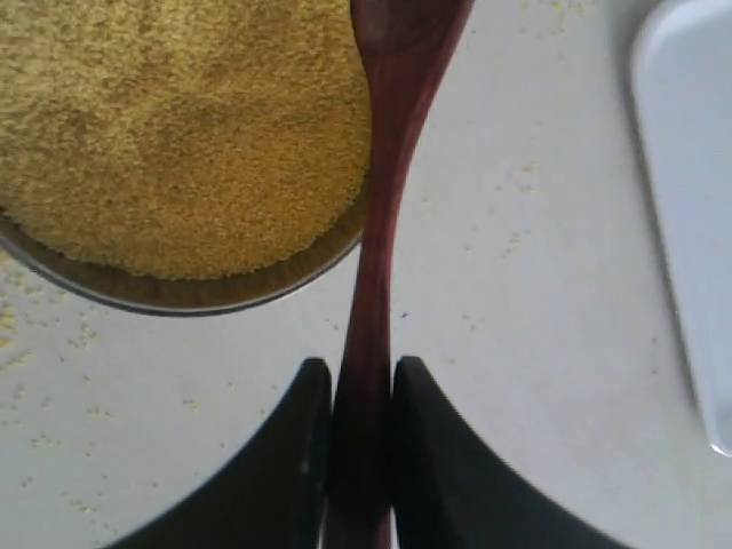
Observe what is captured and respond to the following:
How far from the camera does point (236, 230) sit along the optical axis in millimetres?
193

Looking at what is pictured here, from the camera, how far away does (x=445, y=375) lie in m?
0.28

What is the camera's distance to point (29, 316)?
229mm

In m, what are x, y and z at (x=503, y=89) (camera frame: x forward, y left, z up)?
(0.254, -0.063, 0.072)

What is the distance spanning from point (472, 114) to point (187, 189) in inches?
5.18

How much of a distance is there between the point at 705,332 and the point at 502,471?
0.29m

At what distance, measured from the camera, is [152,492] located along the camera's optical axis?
0.853ft

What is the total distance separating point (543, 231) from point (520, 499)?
0.725ft

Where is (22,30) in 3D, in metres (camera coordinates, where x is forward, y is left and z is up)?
(0.162, 0.097, 0.063)

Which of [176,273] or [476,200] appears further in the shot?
[476,200]

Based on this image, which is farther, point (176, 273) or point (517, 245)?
point (517, 245)

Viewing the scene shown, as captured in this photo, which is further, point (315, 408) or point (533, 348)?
point (533, 348)

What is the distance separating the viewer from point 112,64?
17.5cm

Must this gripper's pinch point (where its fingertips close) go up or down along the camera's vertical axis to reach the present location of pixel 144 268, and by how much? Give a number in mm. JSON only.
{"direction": "up", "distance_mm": 26}

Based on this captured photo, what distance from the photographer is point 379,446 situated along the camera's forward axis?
102mm

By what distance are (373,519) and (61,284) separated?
11.7 cm

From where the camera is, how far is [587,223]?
0.28 meters

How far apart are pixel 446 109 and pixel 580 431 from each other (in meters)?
0.19

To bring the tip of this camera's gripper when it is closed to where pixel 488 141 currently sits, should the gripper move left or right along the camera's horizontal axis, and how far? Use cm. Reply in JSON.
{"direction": "right", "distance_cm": 5.8}

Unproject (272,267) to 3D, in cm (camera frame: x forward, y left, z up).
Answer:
(19.7, 3.2, -0.6)

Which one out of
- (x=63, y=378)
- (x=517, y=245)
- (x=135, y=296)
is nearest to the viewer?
(x=135, y=296)

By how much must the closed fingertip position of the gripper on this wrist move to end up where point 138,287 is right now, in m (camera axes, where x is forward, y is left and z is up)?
(0.061, 0.071, 0.020)

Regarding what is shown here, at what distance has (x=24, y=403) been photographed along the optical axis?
9.32 inches

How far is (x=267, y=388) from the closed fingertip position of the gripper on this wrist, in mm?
150

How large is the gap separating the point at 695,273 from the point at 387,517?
267mm

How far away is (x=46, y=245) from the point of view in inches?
6.78

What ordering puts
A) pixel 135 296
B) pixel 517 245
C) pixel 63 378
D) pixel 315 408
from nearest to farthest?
1. pixel 315 408
2. pixel 135 296
3. pixel 63 378
4. pixel 517 245
